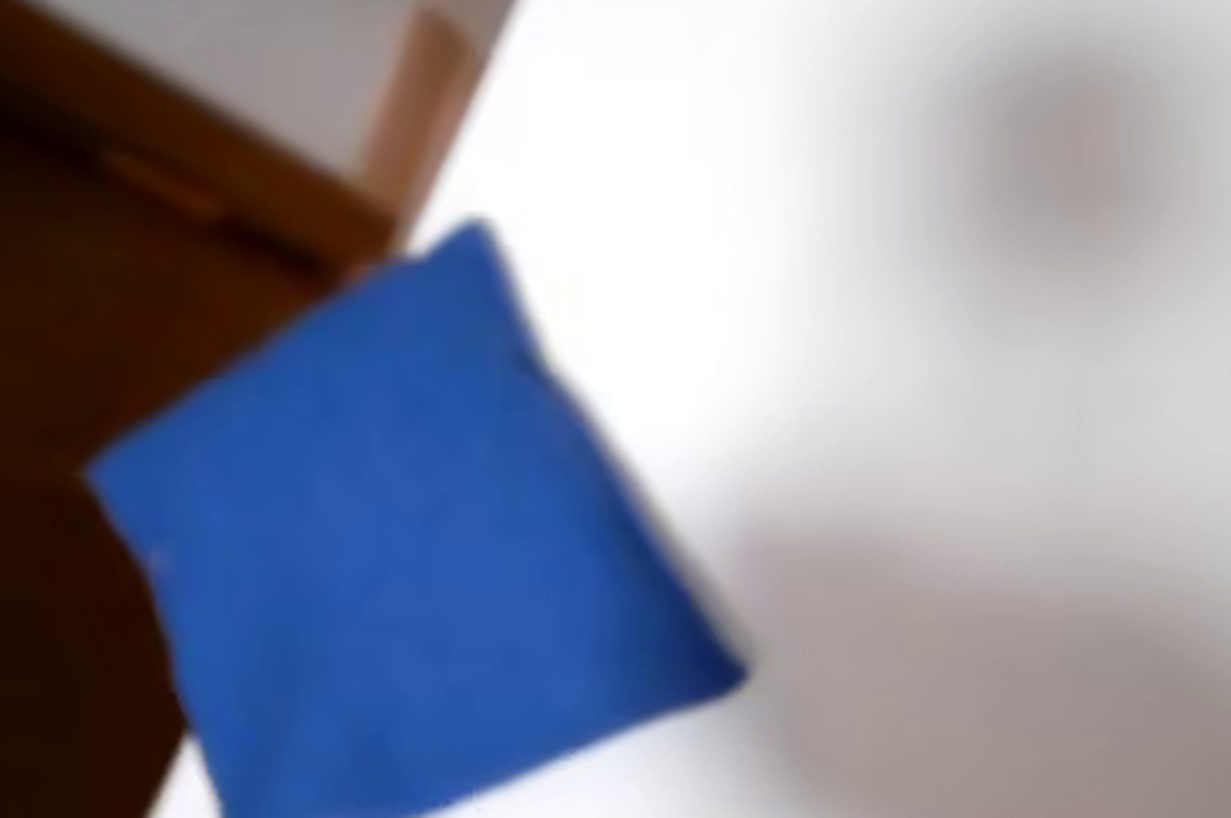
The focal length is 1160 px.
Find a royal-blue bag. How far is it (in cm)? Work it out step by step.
Pixel: (394, 561)
Edge pixels: (266, 347), (483, 790)
Size in the image = √((483 − 266)² + (790 − 347)²) = 493 px
Actual size ≈ 8.9 cm
Distance from the camera = focal length × actual size / size in the image = 1160 × 8.9 / 493 = 20.9 cm
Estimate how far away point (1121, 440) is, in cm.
15.5
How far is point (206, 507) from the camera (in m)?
0.220
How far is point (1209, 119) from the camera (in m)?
0.157
